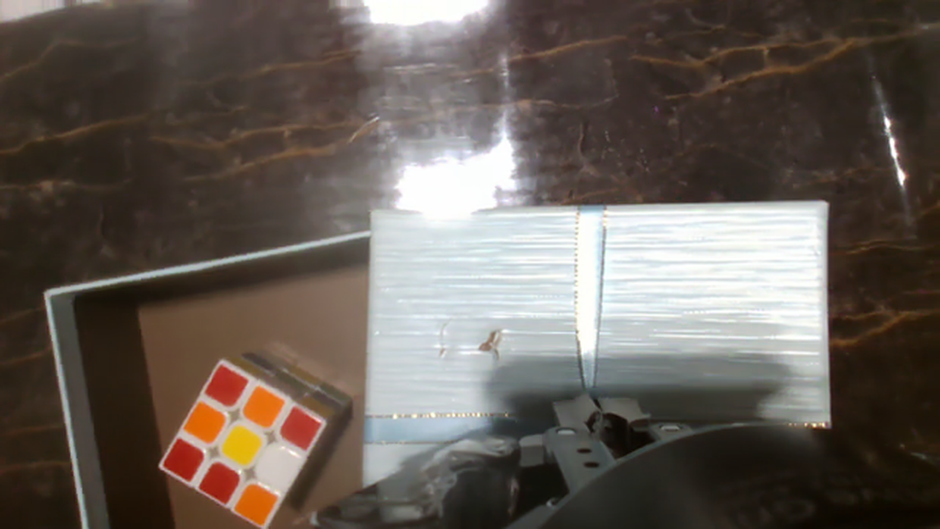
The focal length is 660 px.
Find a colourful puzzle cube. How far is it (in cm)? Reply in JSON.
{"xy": [266, 412], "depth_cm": 29.2}
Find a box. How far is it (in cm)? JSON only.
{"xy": [144, 328], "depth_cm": 34.9}
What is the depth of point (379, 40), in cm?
35.5
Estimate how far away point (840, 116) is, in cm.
35.4
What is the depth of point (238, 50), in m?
0.356
